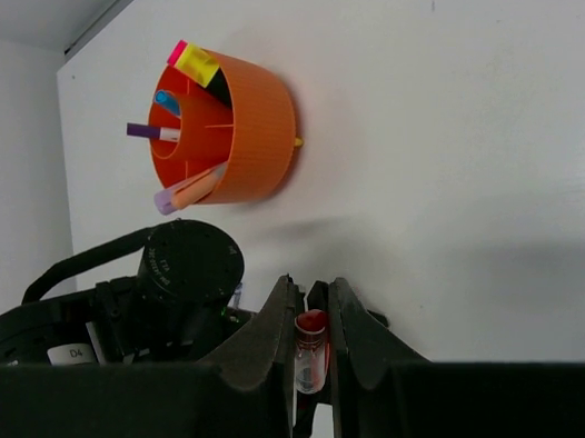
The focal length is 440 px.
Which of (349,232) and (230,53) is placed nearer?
(349,232)

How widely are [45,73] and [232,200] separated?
2.626 ft

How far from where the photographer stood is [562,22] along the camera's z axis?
0.28 metres

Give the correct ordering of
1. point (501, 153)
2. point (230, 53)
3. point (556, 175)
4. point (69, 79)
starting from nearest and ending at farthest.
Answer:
1. point (556, 175)
2. point (501, 153)
3. point (230, 53)
4. point (69, 79)

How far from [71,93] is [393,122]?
0.74 metres

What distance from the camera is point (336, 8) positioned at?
1.344ft

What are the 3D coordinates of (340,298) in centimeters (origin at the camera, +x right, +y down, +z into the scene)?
(1.3, 2.2, 11.8)

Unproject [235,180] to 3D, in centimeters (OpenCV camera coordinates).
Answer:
(-5.2, -3.5, 40.5)

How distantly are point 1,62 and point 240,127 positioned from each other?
2.732ft

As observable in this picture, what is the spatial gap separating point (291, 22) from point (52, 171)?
76.2 cm

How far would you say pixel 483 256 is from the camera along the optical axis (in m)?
0.32

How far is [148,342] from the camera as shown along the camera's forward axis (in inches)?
10.17

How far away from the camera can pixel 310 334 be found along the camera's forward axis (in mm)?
130

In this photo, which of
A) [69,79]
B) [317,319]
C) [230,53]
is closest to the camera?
[317,319]

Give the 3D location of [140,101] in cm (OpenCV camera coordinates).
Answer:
(-23.2, -18.0, 68.6)

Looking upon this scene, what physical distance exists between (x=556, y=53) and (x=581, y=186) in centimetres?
9.1

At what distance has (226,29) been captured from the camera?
0.53 m

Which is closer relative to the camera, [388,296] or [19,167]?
[388,296]

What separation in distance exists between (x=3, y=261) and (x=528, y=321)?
3.188 ft

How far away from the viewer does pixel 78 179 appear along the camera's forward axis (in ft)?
2.88

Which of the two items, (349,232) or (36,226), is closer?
(349,232)

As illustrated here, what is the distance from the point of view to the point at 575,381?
3.2 cm

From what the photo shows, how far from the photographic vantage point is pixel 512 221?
306 millimetres
